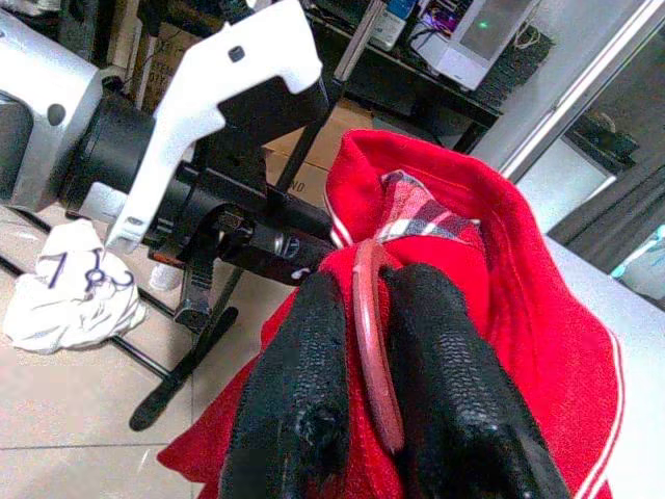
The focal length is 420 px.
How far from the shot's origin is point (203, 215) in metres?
0.153

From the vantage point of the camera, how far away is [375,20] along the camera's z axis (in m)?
0.567

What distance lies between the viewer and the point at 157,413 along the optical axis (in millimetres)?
833

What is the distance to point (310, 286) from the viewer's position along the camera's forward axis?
0.076 m

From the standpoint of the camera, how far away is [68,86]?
13.0 cm

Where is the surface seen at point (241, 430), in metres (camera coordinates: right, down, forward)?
(-0.013, 0.027, 0.060)

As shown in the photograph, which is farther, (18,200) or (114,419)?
(114,419)

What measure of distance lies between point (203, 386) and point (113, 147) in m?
0.896

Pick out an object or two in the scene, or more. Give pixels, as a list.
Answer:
- thin reddish hanger (373,353)

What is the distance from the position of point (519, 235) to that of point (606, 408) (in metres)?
0.049

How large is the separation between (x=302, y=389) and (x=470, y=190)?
108 mm

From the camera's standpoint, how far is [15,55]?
124mm

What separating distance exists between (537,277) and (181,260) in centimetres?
12.6

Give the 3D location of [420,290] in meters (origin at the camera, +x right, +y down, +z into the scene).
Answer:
(0.016, 0.009, 0.074)

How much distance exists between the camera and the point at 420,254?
123 millimetres

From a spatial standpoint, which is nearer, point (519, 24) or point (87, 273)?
point (87, 273)

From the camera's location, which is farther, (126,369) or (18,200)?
(126,369)

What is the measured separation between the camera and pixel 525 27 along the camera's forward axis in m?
1.313
